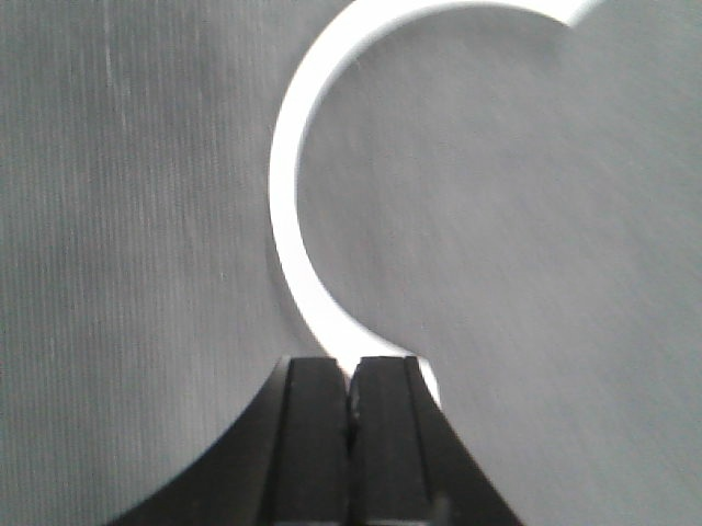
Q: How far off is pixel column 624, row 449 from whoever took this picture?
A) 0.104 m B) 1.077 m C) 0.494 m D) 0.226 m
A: D
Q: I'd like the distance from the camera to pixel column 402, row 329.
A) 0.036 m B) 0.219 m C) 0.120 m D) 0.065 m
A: B
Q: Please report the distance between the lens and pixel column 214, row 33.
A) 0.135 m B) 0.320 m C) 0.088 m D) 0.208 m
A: D
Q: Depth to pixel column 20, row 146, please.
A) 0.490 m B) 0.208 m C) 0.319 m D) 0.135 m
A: B
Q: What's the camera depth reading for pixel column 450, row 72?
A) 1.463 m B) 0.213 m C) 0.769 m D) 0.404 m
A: B
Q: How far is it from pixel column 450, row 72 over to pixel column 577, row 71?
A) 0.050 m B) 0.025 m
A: A
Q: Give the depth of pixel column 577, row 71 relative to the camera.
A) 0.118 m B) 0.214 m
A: B
